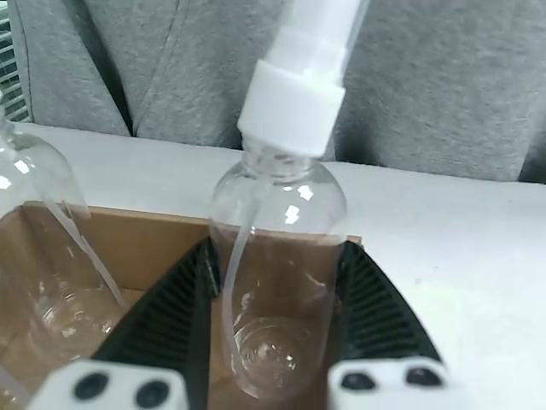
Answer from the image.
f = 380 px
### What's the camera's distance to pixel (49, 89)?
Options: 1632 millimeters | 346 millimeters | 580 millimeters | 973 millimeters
346 millimeters

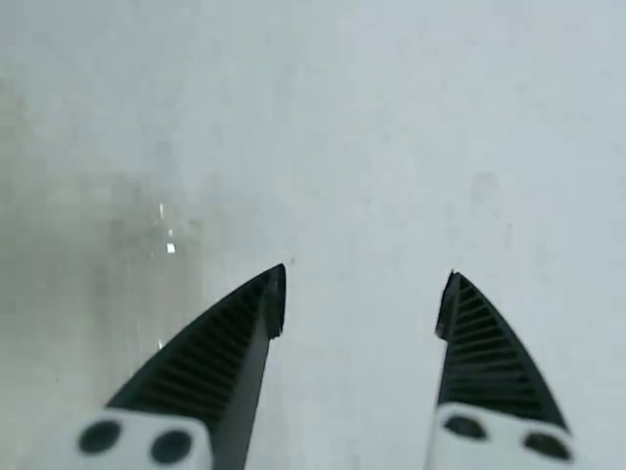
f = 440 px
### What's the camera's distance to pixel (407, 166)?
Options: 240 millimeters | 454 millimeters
240 millimeters

